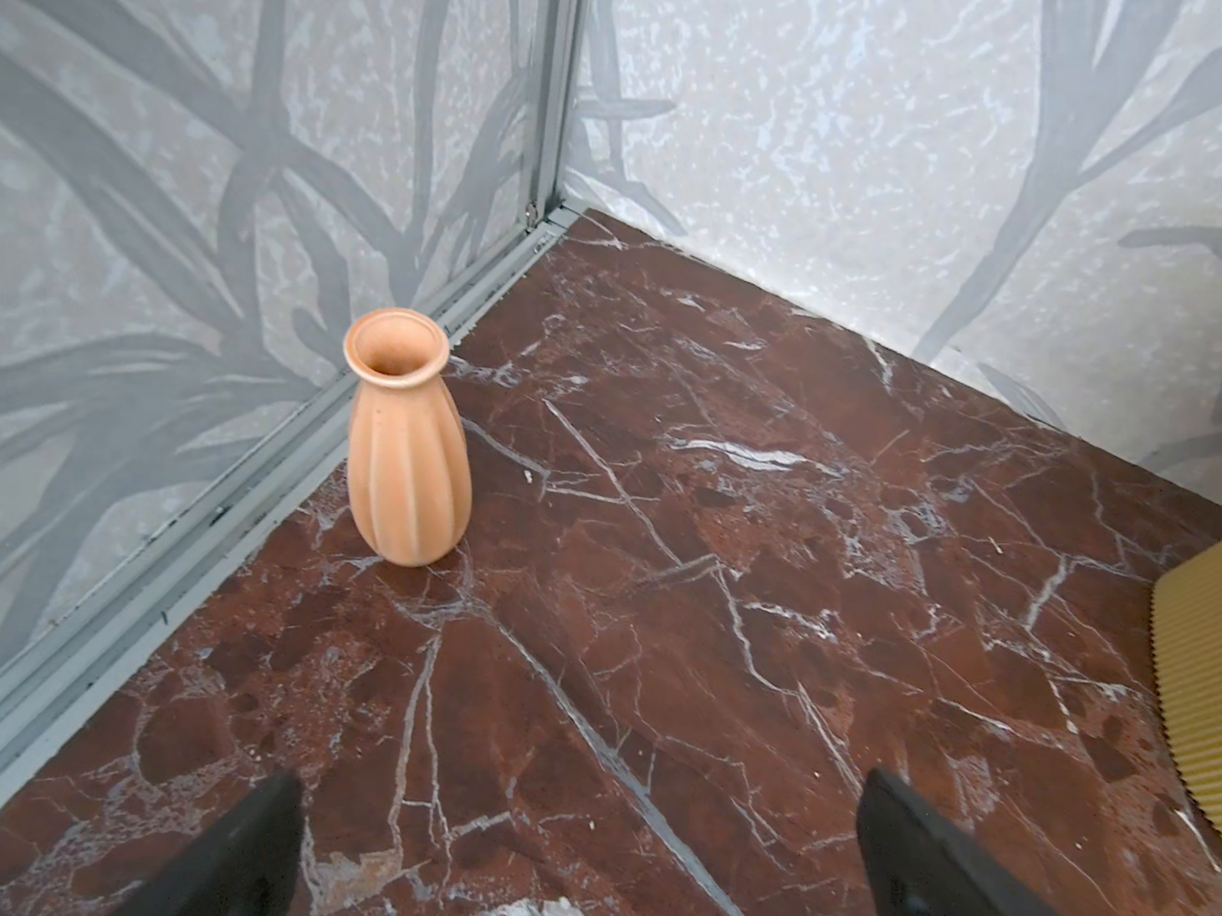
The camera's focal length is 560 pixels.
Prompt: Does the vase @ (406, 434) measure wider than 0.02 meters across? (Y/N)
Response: Y

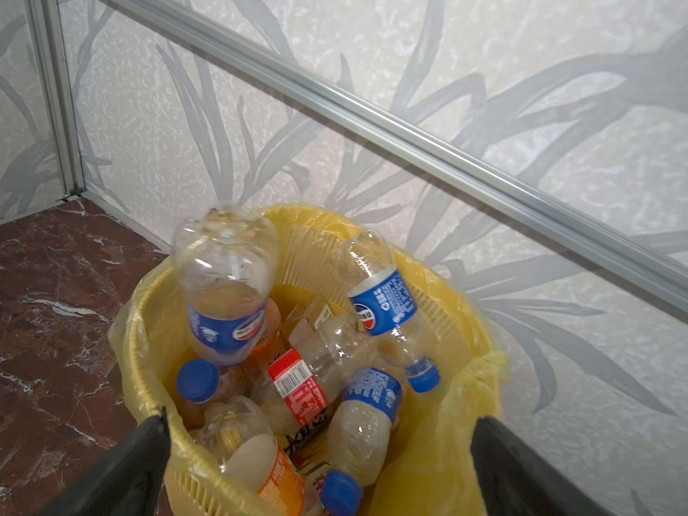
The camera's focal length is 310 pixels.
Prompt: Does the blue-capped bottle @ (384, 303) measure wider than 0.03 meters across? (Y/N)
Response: Y

